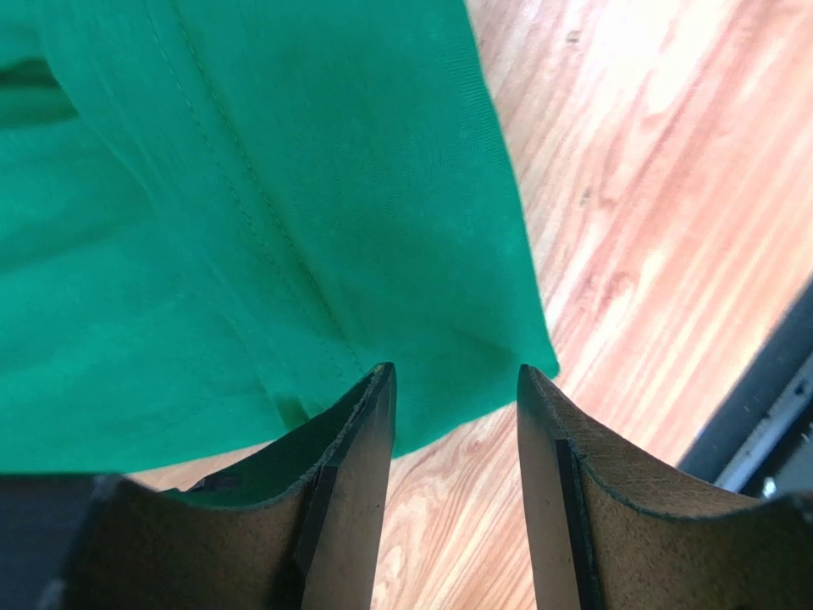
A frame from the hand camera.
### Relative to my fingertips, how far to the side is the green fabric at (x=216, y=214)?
Left 6.4 cm.

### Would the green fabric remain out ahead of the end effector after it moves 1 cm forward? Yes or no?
Yes.

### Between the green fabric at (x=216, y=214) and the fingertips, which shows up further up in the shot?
The green fabric at (x=216, y=214).

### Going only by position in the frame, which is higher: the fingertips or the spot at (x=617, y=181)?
The spot at (x=617, y=181).

